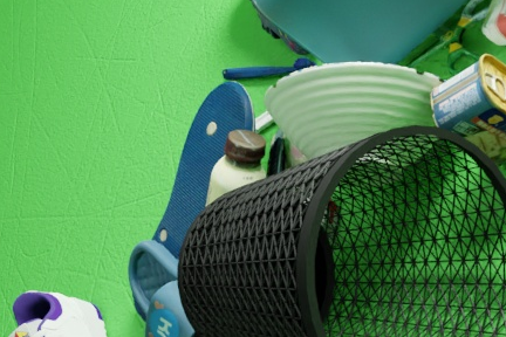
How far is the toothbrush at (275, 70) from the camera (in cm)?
125.4
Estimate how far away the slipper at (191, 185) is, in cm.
119.6
